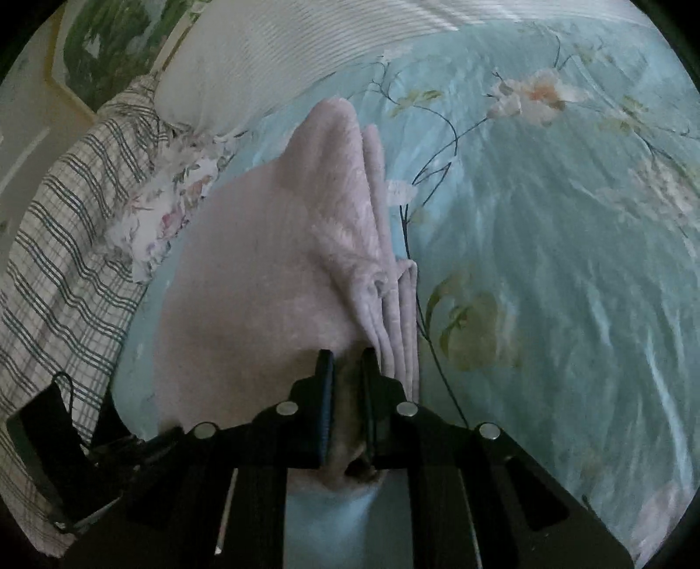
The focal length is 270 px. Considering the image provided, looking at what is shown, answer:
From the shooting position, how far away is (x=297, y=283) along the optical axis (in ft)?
0.428

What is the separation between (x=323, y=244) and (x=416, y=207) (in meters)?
0.075

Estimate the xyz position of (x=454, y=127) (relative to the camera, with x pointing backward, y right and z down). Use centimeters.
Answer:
(-19.3, 9.5, -14.0)

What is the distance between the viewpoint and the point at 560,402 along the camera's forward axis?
61 millimetres

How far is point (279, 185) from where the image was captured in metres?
0.200

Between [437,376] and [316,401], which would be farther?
[437,376]

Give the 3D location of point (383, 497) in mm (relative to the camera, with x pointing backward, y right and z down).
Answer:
(-86, 15, 88)

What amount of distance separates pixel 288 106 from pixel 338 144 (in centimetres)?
41.4

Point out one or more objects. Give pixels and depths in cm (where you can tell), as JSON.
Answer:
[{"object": "flowered cloth", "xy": [171, 206], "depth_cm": 52.1}, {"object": "checked blanket", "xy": [57, 245]}]

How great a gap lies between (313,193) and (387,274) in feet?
0.225

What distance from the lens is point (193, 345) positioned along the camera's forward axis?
0.154 m

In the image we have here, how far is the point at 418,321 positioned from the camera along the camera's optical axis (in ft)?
0.422

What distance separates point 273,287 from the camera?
13.7 cm

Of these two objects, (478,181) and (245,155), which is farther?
(245,155)

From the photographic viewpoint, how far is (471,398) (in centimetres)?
8.8

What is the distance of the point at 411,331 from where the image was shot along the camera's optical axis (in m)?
0.125

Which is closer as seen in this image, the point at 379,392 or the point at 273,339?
the point at 379,392

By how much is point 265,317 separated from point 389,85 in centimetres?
33.3
